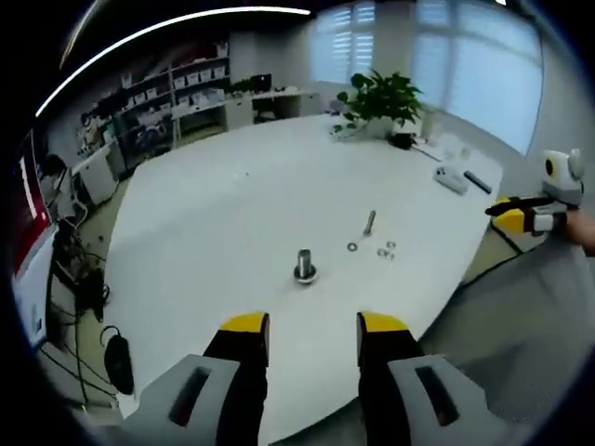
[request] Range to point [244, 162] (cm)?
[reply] Point [244, 162] sits 64.2 centimetres from the camera.
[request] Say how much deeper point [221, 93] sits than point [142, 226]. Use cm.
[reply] The offset in depth of point [221, 93] relative to point [142, 226] is 196.5 centimetres.
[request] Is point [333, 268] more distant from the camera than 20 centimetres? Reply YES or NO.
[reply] YES.
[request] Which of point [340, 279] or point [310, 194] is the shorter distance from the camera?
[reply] Of point [340, 279] and point [310, 194], the shallower in depth is point [340, 279].
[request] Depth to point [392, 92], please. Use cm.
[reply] In this image, the depth of point [392, 92] is roughly 69.3 centimetres.
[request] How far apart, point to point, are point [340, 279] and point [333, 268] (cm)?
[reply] The direct distance between point [340, 279] and point [333, 268] works out to 2.6 centimetres.
